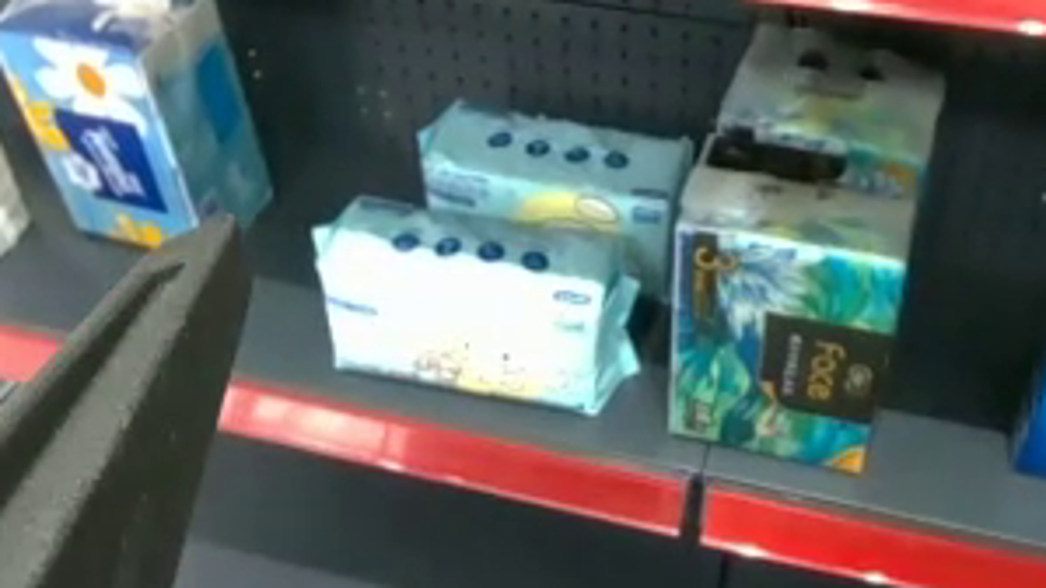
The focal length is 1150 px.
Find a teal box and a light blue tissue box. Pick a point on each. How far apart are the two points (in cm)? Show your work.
Teal box: pixel (124, 71), depth ≈ 76.6 cm
Light blue tissue box: pixel (481, 302), depth ≈ 72.8 cm
Offset in the image plane ≈ 28.9 cm
Depth offset = 76.6 - 72.8 = 3.8 cm
Total distance = √(offset in the image plane² + depth offset²) = √(28.9² + 3.8²) = 29.1 cm
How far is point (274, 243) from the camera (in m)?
0.902
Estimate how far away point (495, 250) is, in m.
0.750
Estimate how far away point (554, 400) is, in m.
0.760
